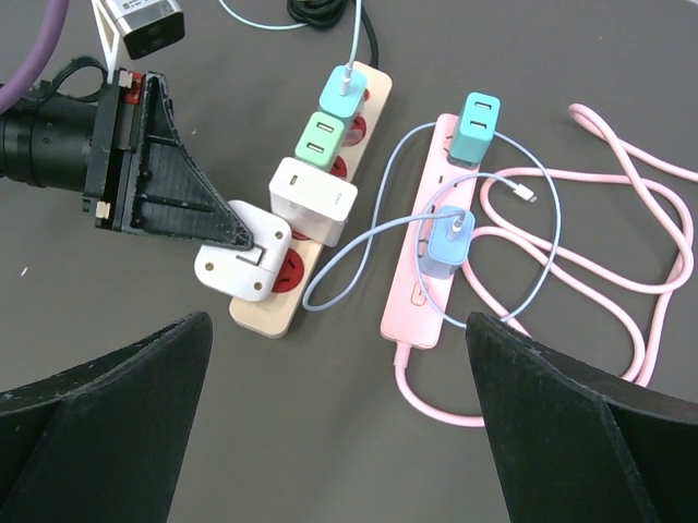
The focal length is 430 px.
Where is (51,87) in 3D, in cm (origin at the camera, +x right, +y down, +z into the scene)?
(-17.6, -10.6, 25.1)

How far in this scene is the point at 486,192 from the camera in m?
0.375

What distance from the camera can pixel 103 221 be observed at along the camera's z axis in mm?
257

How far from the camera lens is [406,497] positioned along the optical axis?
1.025ft

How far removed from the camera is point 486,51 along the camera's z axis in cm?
42.4

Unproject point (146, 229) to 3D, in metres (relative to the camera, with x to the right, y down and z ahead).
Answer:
(-0.127, -0.022, 0.266)

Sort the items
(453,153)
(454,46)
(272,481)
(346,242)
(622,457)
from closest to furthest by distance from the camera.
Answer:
(622,457) < (272,481) < (453,153) < (346,242) < (454,46)

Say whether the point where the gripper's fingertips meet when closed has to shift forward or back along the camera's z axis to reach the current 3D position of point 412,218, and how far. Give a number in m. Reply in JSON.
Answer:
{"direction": "forward", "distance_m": 0.135}

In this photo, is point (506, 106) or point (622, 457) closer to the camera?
point (622, 457)

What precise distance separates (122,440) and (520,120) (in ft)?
1.364

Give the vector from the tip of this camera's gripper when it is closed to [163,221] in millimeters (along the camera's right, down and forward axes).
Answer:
(-116, -48, 125)

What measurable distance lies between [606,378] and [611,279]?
313mm

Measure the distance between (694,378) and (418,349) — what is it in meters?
0.223

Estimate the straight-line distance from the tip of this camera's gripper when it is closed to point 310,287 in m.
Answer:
0.163

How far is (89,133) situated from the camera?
249mm

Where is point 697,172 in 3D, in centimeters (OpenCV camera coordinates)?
(32.2, -8.5, 39.0)

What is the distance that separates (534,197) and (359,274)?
0.546ft

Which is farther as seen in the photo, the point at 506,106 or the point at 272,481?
the point at 506,106

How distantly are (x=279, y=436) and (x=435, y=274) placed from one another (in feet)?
0.557

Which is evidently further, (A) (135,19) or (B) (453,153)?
(B) (453,153)

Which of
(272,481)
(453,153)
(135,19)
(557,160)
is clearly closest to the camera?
(135,19)

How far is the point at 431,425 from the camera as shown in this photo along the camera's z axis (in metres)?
0.326

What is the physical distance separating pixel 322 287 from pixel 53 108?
0.216 meters

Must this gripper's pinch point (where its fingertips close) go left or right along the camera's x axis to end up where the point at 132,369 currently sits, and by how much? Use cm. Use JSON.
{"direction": "left", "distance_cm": 4.4}

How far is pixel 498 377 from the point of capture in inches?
4.69

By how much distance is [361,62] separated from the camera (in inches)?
16.45

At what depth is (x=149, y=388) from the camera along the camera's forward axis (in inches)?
4.03
